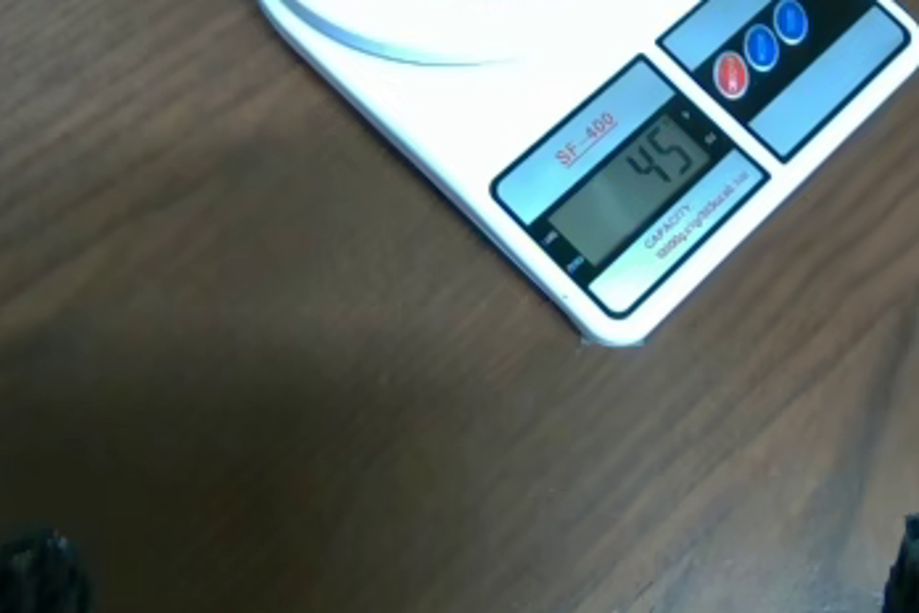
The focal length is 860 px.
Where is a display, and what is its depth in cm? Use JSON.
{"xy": [658, 159], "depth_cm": 25.5}
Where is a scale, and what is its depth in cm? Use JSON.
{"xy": [619, 101], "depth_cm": 25.9}
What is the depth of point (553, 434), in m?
0.24
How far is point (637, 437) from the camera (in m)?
0.24
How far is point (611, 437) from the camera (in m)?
0.24
